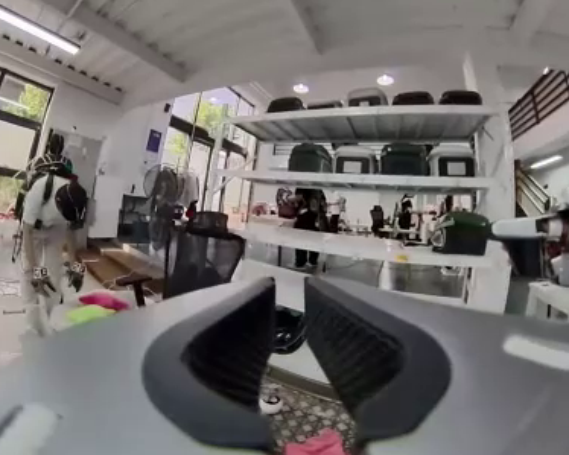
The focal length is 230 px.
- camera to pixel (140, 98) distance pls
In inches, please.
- 123.0 inches
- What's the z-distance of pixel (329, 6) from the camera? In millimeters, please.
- 1292 millimeters
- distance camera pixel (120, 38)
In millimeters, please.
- 1616 millimeters
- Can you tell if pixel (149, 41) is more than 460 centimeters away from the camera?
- nope
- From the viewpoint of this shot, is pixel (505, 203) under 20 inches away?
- nope
